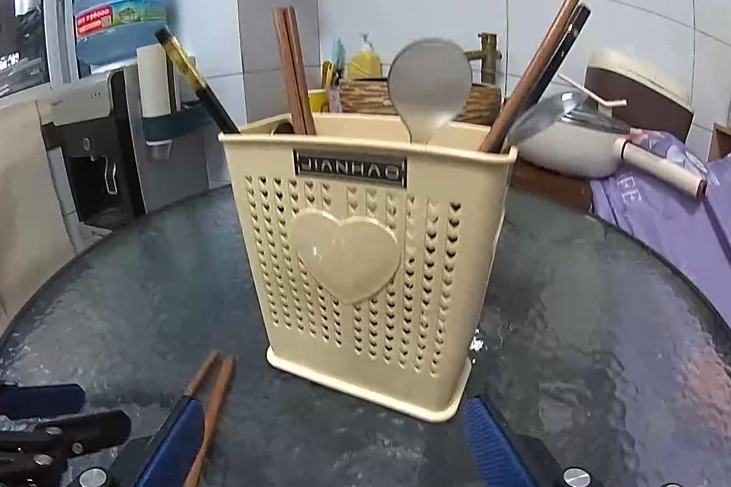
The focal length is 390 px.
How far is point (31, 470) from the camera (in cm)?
9.3
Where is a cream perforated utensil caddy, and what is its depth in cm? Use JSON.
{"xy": [372, 234], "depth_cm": 16.9}
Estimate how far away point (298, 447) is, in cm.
20.8
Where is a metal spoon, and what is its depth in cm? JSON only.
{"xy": [428, 75], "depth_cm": 13.2}
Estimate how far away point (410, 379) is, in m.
0.21
